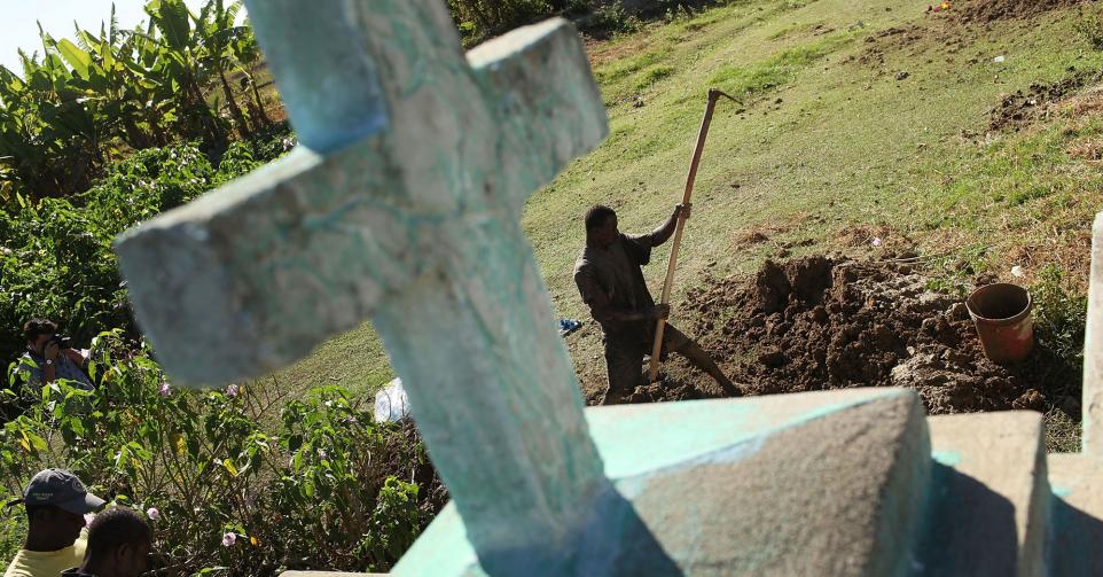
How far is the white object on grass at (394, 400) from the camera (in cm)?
685.2
